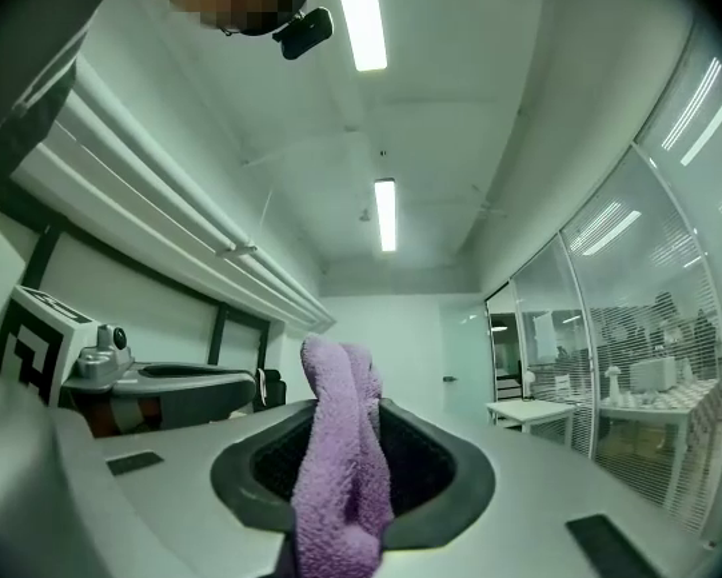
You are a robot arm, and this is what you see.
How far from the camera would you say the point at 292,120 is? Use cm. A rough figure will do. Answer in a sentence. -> The distance from the camera to the point at 292,120 is 150 cm.
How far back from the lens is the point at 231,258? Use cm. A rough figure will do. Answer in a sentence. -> The camera sees the point at 231,258 at a depth of 139 cm.
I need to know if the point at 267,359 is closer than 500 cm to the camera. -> yes
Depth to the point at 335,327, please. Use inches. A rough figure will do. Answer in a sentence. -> The camera sees the point at 335,327 at a depth of 133 in.
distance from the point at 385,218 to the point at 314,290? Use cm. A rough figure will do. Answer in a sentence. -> The direct distance between the point at 385,218 and the point at 314,290 works out to 192 cm.
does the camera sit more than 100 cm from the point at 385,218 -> yes
